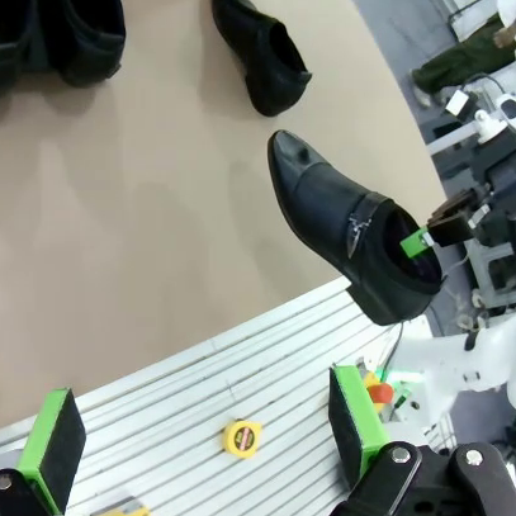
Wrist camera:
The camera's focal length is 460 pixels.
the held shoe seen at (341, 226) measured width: 10cm
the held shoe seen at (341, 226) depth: 48cm
